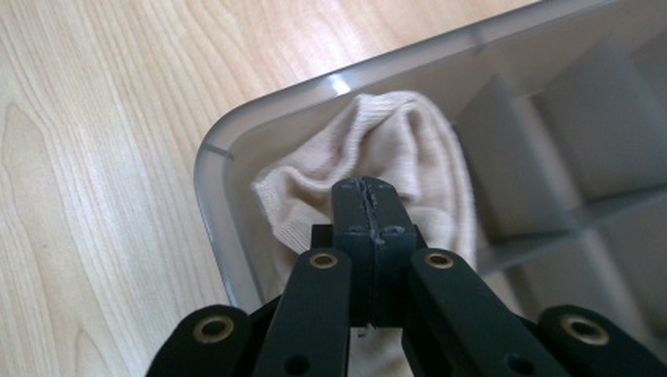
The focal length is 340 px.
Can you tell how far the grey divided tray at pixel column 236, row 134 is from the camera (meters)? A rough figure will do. The distance from the camera to the grey divided tray at pixel column 236, row 134 is 0.11 meters.
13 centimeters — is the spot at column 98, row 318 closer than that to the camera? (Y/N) N
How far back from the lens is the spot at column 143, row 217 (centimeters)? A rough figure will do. Measured from the camera, the spot at column 143, row 217 is 18 centimeters away.
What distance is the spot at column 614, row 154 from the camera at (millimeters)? Looking through the camera, the spot at column 614, row 154 is about 170 millimeters away.
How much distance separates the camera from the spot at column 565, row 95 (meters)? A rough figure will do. The spot at column 565, row 95 sits 0.19 meters from the camera.
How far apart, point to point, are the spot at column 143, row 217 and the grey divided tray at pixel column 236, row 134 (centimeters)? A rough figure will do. The distance from the spot at column 143, row 217 to the grey divided tray at pixel column 236, row 134 is 11 centimeters.
